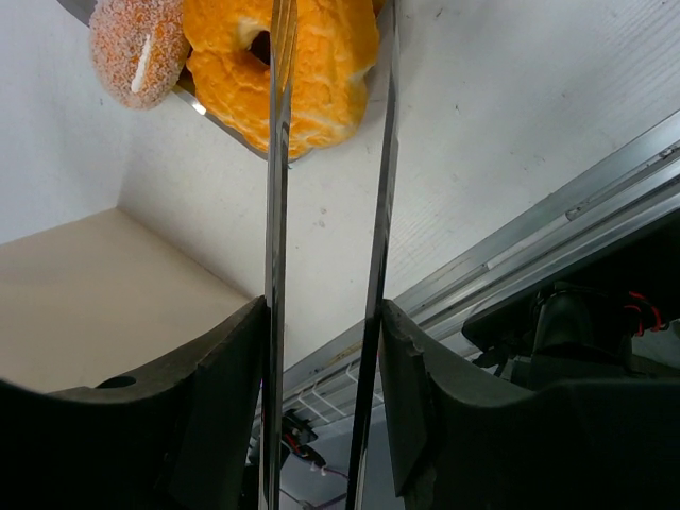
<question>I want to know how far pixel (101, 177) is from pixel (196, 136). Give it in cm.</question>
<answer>18.6 cm.</answer>
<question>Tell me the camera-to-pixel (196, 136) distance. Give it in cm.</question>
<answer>37.9 cm.</answer>
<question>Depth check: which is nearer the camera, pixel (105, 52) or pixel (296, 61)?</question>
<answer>Pixel (296, 61).</answer>
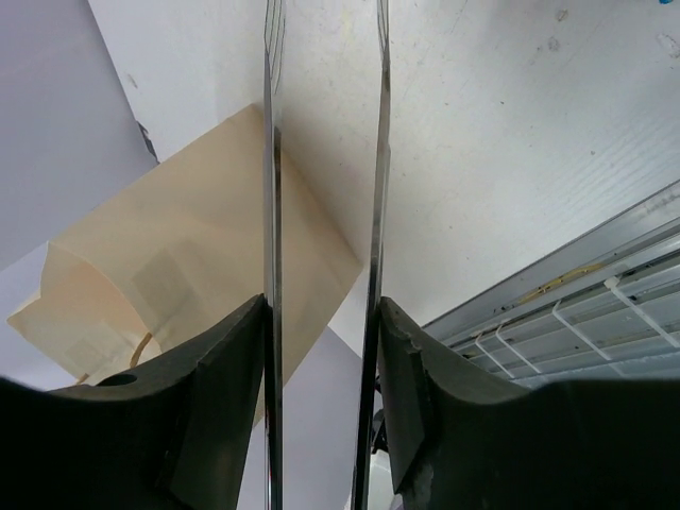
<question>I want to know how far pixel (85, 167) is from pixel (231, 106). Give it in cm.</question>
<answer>51.8 cm.</answer>
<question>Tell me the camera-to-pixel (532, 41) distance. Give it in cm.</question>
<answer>23.0 cm.</answer>
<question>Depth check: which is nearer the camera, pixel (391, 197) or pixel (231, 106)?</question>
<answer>Pixel (391, 197).</answer>
